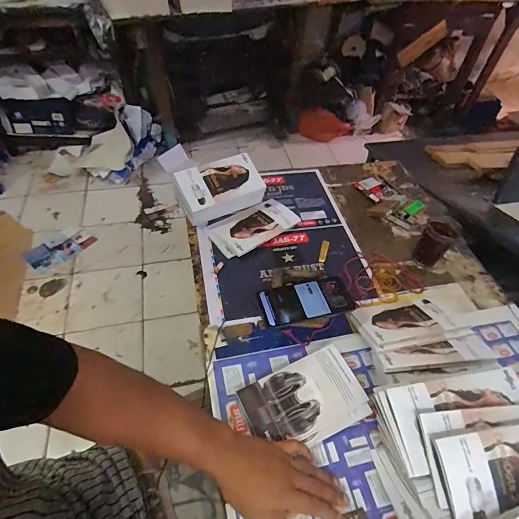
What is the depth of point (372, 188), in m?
0.862
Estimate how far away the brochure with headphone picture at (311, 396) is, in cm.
52.1
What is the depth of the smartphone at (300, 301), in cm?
60.1
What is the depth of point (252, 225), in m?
0.755
